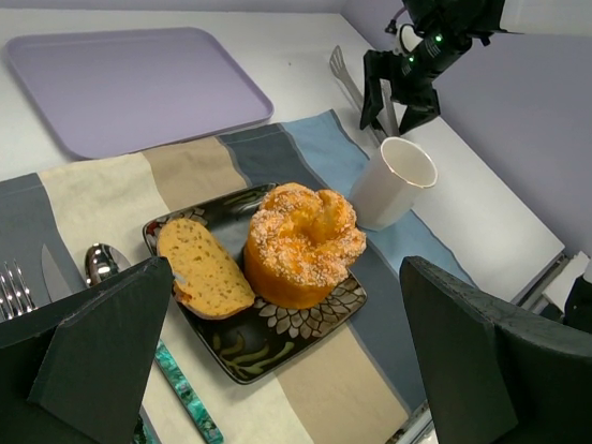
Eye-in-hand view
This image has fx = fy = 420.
Looking at this photo, is the striped placemat at <324, 389> or the lavender tray at <126, 84> farther from where the picture was taken? Answer in a sentence.
=> Between the striped placemat at <324, 389> and the lavender tray at <126, 84>, the one lying at greater depth is the lavender tray.
Looking at this photo, is the bread bun at <302, 242> or pixel <530, 91> farther from where the picture was taken? Answer in a sentence.
=> Between the bread bun at <302, 242> and pixel <530, 91>, the one lying at greater depth is pixel <530, 91>.
Looking at this photo, is the fork at <5, 290> or the white cup at <393, 182> farther from where the picture was taken? Answer in a sentence.
=> Between the fork at <5, 290> and the white cup at <393, 182>, the one lying at greater depth is the white cup.
Looking at this photo, is the dark patterned plate at <264, 346> or pixel <469, 296> farther from where the picture was taken? Answer in a sentence.
=> Between the dark patterned plate at <264, 346> and pixel <469, 296>, the one lying at greater depth is the dark patterned plate at <264, 346>.
Looking at this photo, is pixel <476, 105> or pixel <339, 265> farther from where the picture was taken? Answer in a sentence.
=> Between pixel <476, 105> and pixel <339, 265>, the one lying at greater depth is pixel <476, 105>.
Looking at this photo, is pixel <485, 198> or pixel <388, 201> farther from where the picture was taken? Answer in a sentence.
=> Between pixel <485, 198> and pixel <388, 201>, the one lying at greater depth is pixel <485, 198>.
Camera-to-pixel <566, 120> range? Tell me briefly.
=> Along the camera's viewing axis, pixel <566, 120> is 28.2 inches out.
